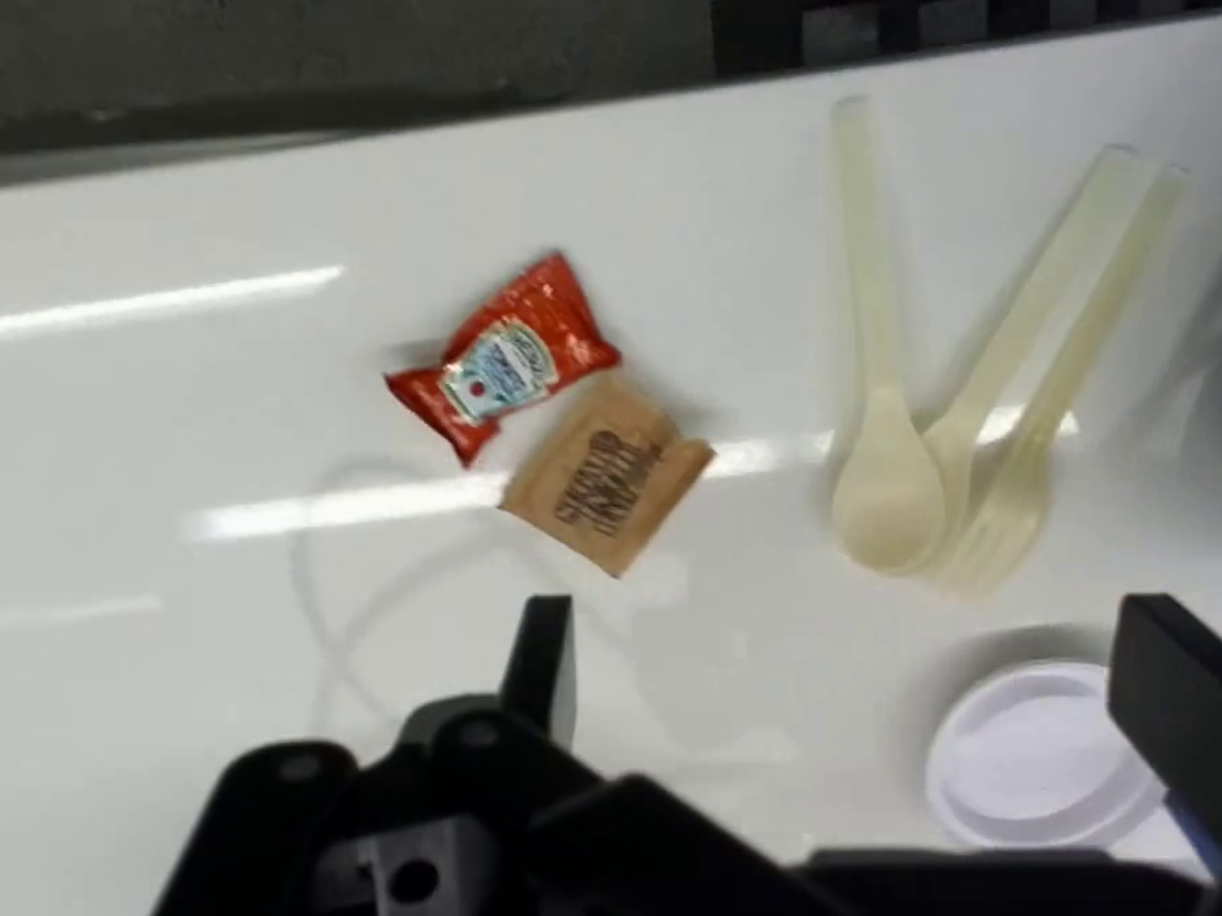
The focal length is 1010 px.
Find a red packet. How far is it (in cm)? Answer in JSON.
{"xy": [558, 322], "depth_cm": 31.2}
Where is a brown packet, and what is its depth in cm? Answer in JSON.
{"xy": [605, 481], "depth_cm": 33.2}
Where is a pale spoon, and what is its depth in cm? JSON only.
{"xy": [888, 508], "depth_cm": 33.0}
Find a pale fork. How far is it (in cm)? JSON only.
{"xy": [1003, 528], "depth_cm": 33.7}
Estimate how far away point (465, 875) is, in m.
0.115
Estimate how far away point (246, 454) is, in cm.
33.3
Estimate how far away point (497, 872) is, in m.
0.113
